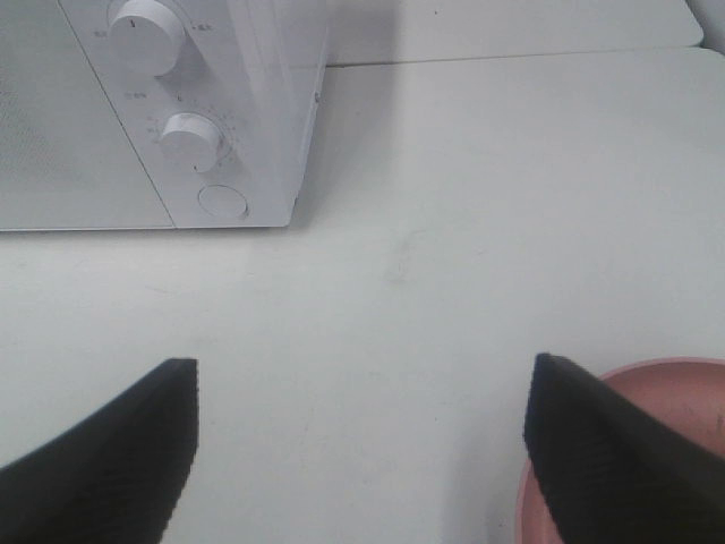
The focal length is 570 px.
i need the depth for the salmon-pink dish at pixel (668, 391)
A: 13 in B: 8 in C: 20 in D: 30 in
A

i need the depth for the point at (580, 96)
A: 31 in B: 14 in C: 21 in
C

i need the depth for the point at (482, 169)
A: 19 in B: 92 in C: 32 in D: 54 in
A

i need the depth for the point at (504, 371)
A: 14 in B: 65 in C: 30 in
A

